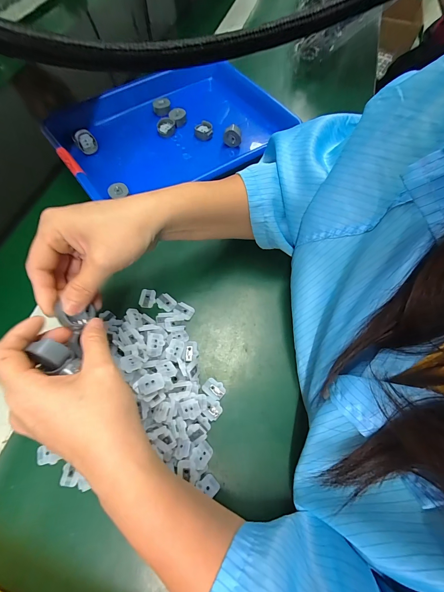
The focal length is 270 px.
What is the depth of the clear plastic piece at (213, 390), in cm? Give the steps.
Endpoints: (203, 384), (224, 395)
Actual span: about 2.3 cm
Span in pixels = sqrt((224 - 203)^2 + (395 - 384)^2) = 24 px
Depth = focal length * actual span / span in pixels = 270 * 2.3 / 24 = 25.9 cm
